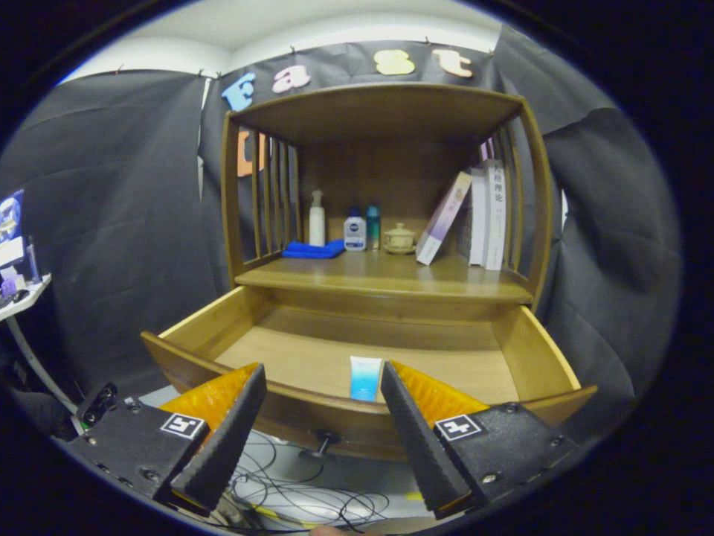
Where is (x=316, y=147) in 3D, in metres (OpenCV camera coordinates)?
(-0.113, -0.428, 0.640)

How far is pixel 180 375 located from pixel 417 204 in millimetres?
687

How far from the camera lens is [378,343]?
40.8 centimetres

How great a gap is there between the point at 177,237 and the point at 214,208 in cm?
27.4

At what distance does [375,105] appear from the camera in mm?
361

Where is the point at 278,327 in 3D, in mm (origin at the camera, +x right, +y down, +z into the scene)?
(-156, 139, 451)

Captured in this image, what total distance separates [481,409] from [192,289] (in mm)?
1373

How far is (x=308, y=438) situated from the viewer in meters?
0.18

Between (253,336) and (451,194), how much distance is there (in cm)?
51.7

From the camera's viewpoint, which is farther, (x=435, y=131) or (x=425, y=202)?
(x=425, y=202)

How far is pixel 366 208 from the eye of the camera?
0.68 m

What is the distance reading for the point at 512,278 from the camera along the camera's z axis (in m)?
0.39

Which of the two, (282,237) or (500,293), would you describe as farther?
(282,237)

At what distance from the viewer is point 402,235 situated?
1.951ft

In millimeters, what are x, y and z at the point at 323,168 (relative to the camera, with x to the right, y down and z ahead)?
(-95, -345, 661)

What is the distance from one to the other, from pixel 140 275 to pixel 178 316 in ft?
1.12

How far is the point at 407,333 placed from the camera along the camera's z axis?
43.7 cm

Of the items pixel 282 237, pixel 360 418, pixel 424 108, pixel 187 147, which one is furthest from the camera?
pixel 187 147

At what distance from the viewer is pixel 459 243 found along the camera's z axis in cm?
59.2

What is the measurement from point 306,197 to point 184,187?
0.82 meters

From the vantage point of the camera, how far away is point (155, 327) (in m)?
0.86

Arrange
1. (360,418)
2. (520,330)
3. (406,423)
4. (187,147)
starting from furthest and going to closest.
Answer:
(187,147) > (520,330) > (360,418) > (406,423)

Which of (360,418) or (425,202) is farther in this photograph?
(425,202)
